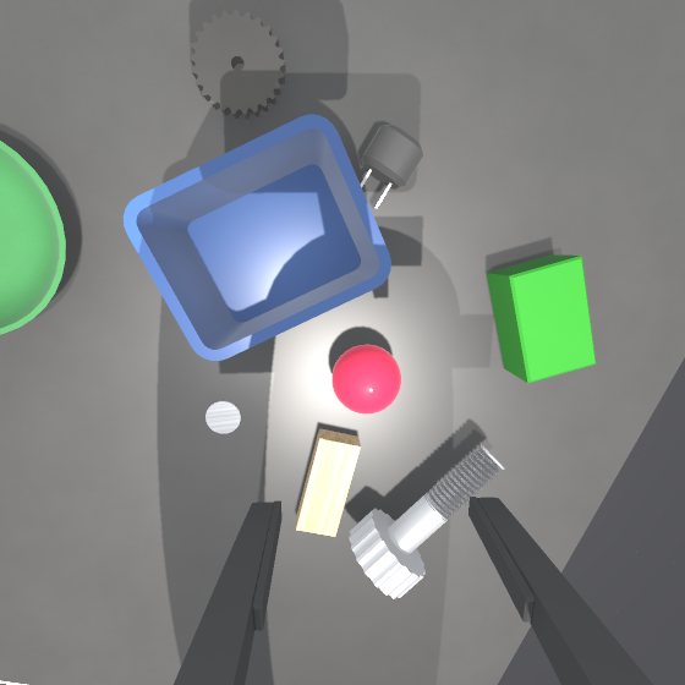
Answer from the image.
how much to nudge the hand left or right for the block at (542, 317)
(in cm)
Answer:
right 10.3 cm
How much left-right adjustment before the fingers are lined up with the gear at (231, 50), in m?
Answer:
left 0.061 m
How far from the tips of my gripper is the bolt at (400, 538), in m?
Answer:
approx. 0.152 m
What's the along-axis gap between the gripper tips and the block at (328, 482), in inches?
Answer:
approx. 5.0 in
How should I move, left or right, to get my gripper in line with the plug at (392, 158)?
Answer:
right
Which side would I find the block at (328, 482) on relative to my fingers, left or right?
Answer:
left
